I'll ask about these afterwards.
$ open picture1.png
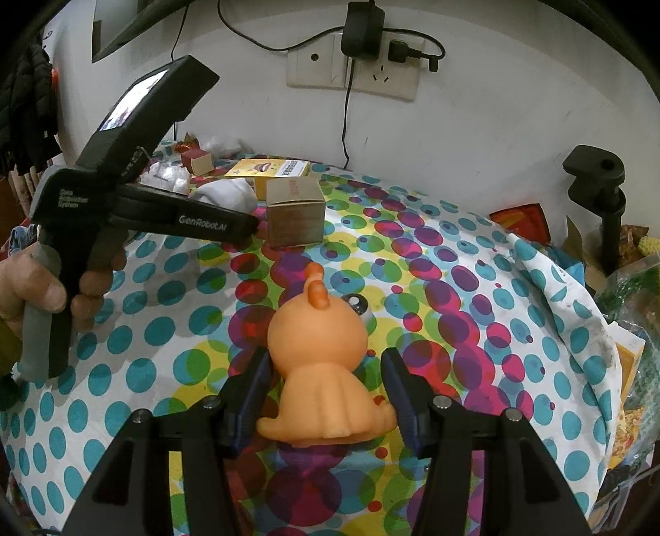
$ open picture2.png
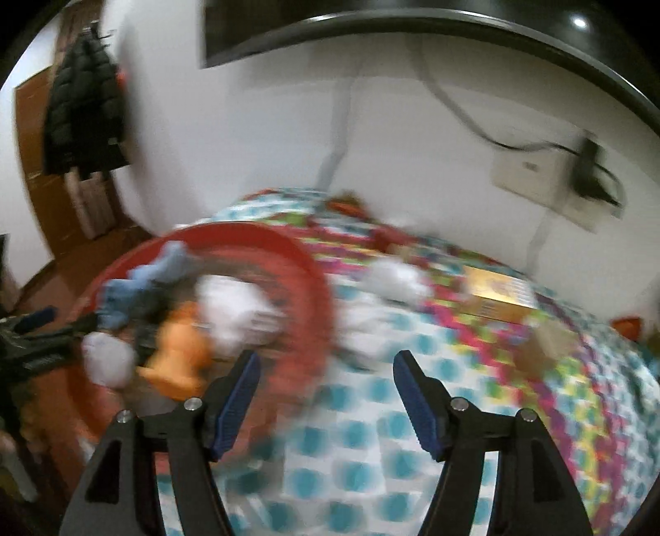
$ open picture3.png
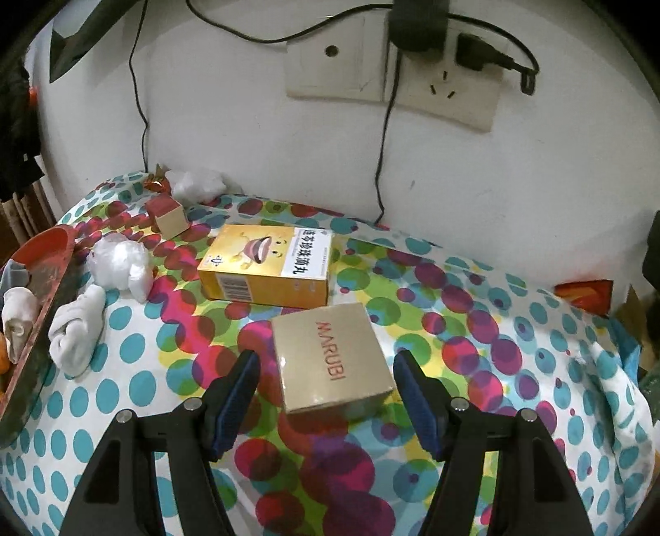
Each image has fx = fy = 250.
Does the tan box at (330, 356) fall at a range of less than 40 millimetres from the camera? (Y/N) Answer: N
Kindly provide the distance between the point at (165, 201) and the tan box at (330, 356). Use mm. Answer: 237 millimetres
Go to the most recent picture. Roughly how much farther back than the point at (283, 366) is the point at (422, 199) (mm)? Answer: 106 millimetres
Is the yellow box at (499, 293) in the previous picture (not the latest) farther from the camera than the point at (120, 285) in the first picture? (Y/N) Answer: Y
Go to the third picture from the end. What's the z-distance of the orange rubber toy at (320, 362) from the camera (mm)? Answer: 90 millimetres
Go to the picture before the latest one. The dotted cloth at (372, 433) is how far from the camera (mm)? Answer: 165 millimetres
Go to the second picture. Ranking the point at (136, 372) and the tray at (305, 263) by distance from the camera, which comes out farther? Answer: The tray at (305, 263)
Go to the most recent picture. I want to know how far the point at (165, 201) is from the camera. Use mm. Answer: 217 millimetres
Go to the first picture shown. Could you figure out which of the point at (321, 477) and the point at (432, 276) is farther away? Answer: The point at (432, 276)
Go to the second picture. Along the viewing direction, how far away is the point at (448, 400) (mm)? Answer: 74 millimetres
